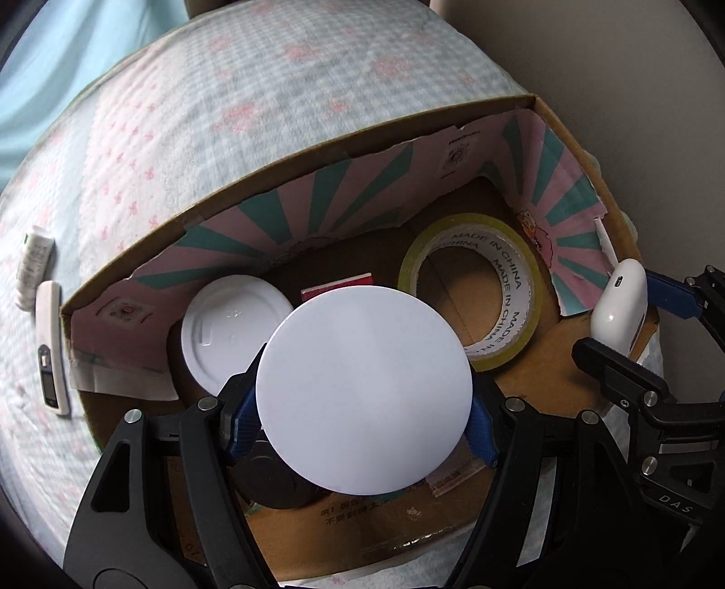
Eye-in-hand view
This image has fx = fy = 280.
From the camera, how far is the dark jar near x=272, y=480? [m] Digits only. 0.119
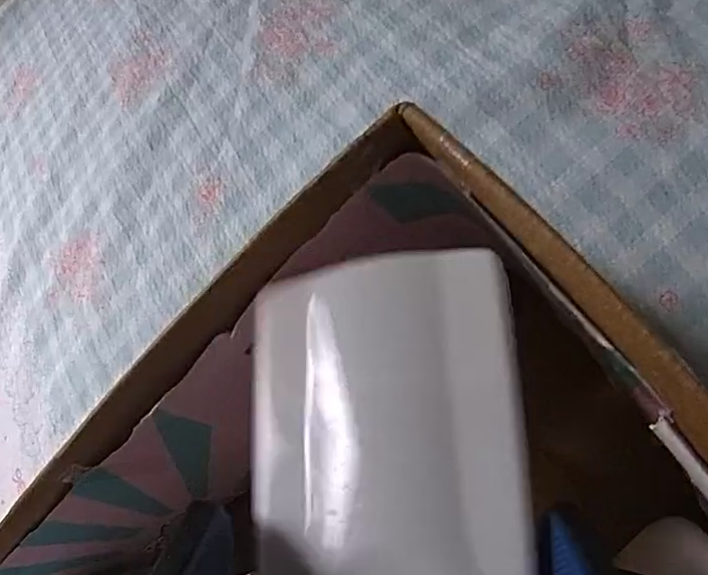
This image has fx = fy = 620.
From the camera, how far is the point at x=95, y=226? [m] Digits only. 0.319
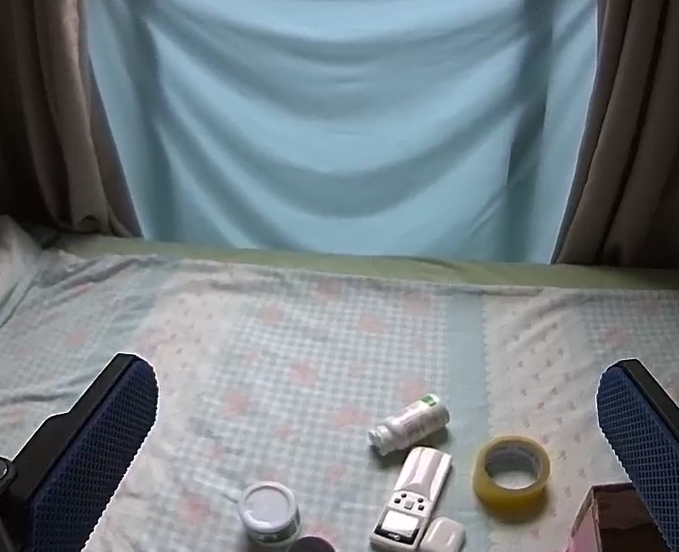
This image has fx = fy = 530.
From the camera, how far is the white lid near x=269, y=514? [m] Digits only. 0.565
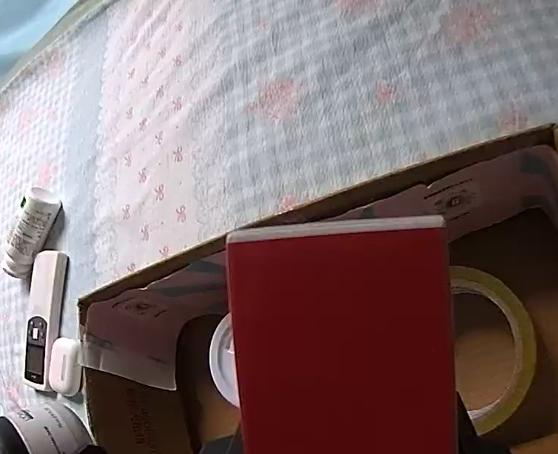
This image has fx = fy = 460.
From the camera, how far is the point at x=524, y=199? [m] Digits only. 0.237
